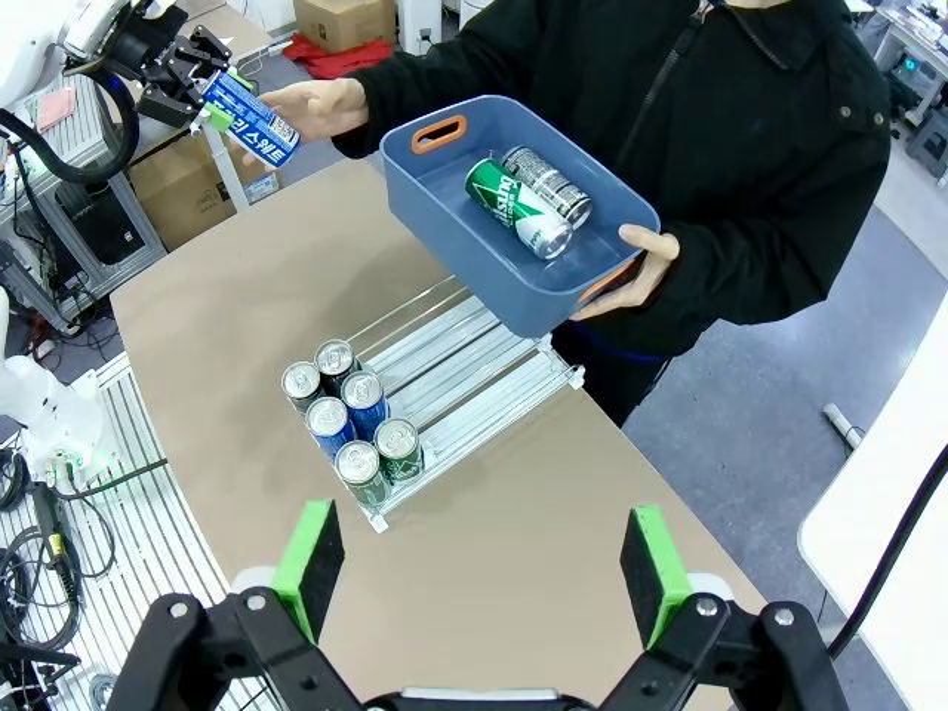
the green can at (519,208) - width:
50mm
the dark can at (396,437) - width:
47mm
the green can at (519,208) distance to camera:
566mm
